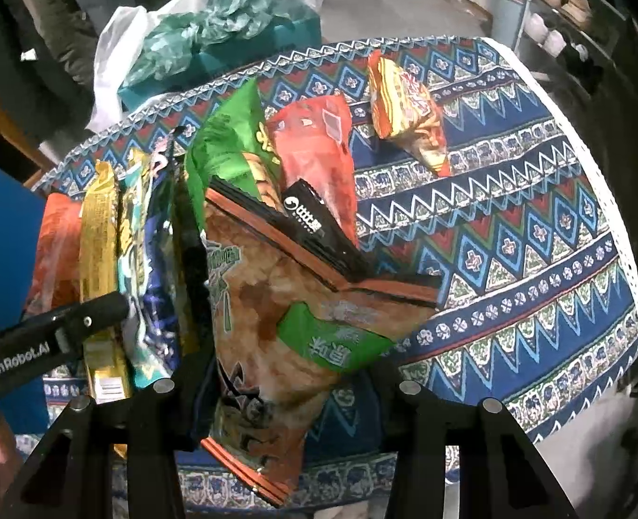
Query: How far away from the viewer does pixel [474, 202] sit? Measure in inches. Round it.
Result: 8 inches
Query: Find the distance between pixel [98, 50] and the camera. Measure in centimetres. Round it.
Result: 28 centimetres
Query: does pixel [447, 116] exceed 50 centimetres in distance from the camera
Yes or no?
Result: no
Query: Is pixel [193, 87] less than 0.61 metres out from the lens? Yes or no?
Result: yes
